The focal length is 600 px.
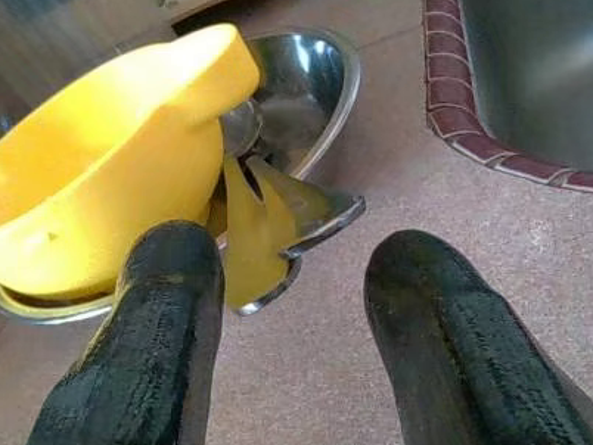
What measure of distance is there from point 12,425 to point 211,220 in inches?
3.83

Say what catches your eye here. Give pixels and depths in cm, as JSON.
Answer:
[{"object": "yellow utensil", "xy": [250, 243], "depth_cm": 16.6}, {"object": "steel spoon handle", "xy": [316, 220], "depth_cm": 16.4}]

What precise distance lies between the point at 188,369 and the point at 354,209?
10.9 centimetres

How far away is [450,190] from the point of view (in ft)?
0.583

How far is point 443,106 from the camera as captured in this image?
0.212m

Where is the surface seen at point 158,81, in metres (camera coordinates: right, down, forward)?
(-0.052, -0.053, 0.221)

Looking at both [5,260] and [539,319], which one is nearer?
[539,319]

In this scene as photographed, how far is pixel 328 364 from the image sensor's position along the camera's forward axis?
0.504 ft

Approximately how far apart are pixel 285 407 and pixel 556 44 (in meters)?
0.348

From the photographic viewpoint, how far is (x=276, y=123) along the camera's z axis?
0.235 m

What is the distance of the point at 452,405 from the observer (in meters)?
0.066

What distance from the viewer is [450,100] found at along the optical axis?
8.46 inches

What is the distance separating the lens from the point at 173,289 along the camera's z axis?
74 mm

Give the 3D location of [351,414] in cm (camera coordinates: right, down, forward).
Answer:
(1.3, 4.5, 14.1)

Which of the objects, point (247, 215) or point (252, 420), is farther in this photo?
point (247, 215)

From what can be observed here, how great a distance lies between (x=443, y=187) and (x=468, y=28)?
124 mm

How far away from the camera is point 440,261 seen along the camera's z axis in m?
0.085

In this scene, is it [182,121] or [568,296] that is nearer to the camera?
[568,296]
